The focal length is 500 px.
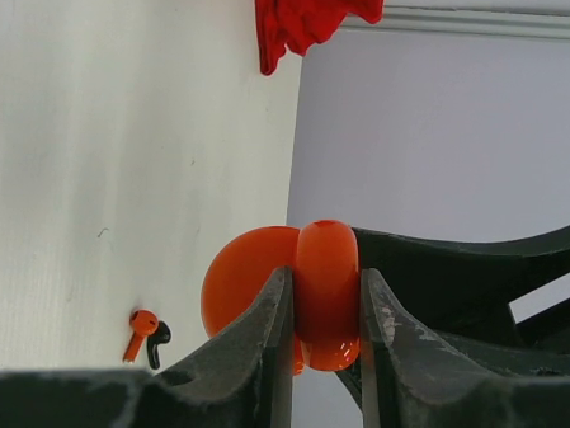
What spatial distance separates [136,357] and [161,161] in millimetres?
124

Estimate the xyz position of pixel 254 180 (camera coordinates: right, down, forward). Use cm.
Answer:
(-3.3, -3.7, 56.2)

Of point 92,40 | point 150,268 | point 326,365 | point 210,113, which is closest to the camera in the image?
point 326,365

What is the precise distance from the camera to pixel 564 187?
2.422 feet

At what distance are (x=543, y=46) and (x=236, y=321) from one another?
2.715 feet

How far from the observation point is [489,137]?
764 mm

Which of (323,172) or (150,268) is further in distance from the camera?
(323,172)

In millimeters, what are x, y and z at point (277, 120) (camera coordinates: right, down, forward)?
(-9, -121, 642)

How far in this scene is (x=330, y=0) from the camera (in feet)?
1.68

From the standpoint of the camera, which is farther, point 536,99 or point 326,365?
point 536,99

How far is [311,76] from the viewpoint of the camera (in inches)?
32.51

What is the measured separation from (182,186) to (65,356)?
0.15m

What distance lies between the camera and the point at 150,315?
31.4 cm

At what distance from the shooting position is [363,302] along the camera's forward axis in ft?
0.40

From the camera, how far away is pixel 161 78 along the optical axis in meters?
0.32

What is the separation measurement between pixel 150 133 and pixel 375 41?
59.6cm

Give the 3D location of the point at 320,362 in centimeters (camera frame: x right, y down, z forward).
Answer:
(1.0, 4.2, 14.1)

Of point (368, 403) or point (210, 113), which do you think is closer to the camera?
point (368, 403)

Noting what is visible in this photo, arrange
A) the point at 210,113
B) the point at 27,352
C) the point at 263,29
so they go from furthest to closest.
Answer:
1. the point at 263,29
2. the point at 210,113
3. the point at 27,352

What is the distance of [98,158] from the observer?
0.26 m

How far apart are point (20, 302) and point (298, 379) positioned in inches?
26.23

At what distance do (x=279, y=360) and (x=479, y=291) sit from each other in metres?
0.15

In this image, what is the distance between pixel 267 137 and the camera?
59.8 cm
